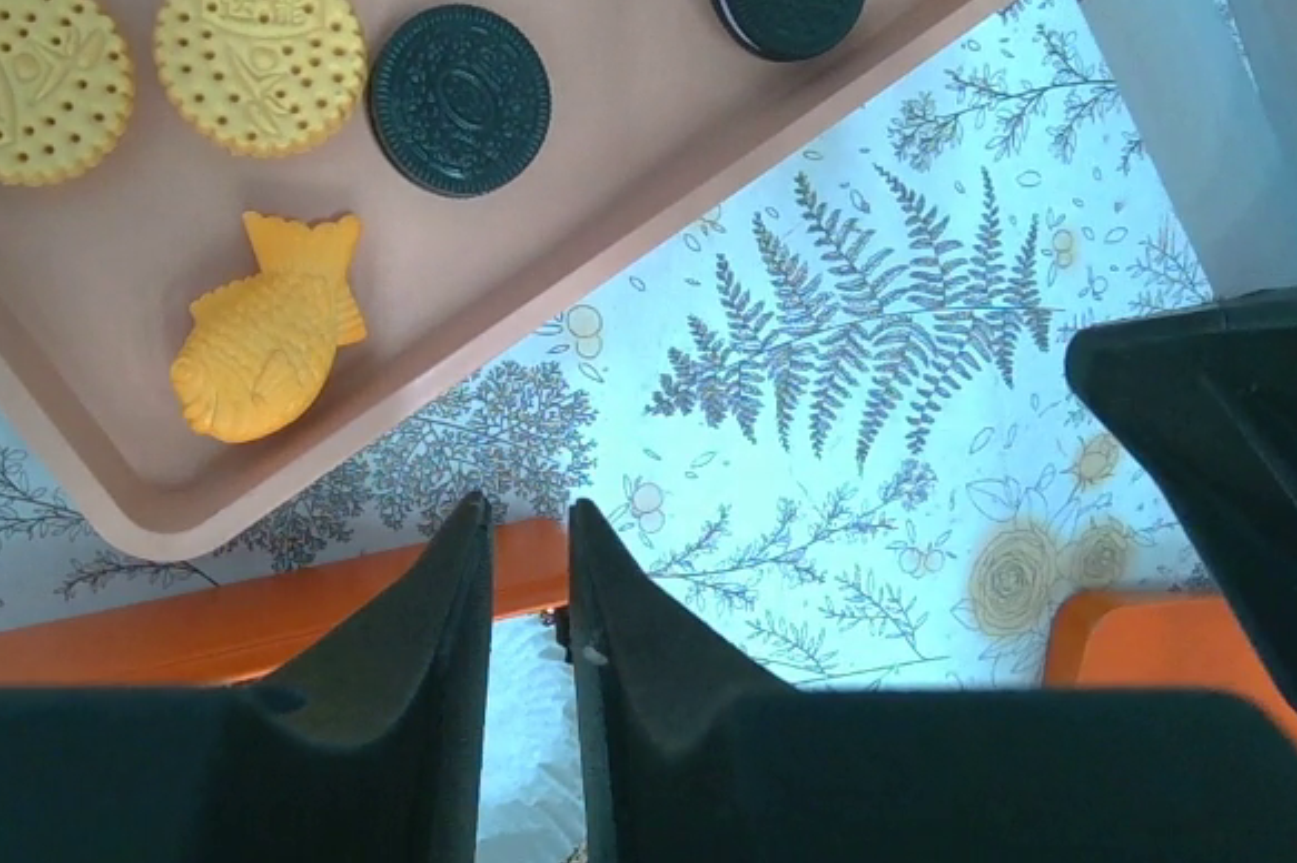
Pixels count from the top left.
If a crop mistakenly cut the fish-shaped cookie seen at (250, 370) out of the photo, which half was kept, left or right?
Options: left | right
right

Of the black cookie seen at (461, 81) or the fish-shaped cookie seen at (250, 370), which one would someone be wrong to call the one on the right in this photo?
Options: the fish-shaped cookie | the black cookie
the fish-shaped cookie

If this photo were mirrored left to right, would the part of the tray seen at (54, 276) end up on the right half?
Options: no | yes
yes

